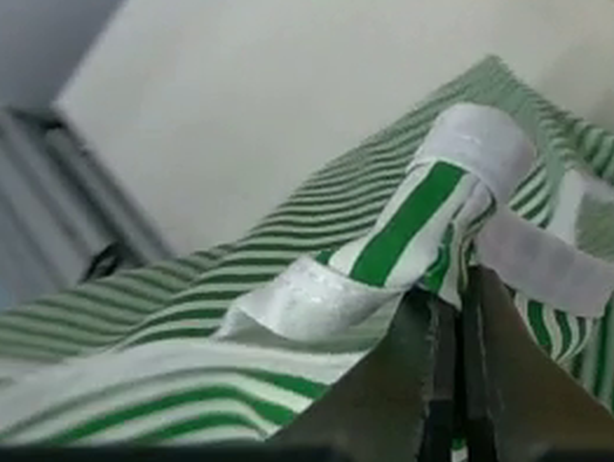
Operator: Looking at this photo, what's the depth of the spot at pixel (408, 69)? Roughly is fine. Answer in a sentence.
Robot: Judging by eye, the spot at pixel (408, 69) is 529 millimeters from the camera.
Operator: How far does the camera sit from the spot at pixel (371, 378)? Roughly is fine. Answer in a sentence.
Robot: The depth at the spot at pixel (371, 378) is 98 millimeters.
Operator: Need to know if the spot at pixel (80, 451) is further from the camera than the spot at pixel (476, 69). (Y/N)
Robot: N.
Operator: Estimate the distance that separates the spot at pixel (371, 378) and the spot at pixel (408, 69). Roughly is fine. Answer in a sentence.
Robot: Measured in 3D, the distance from the spot at pixel (371, 378) to the spot at pixel (408, 69) is 448 millimeters.
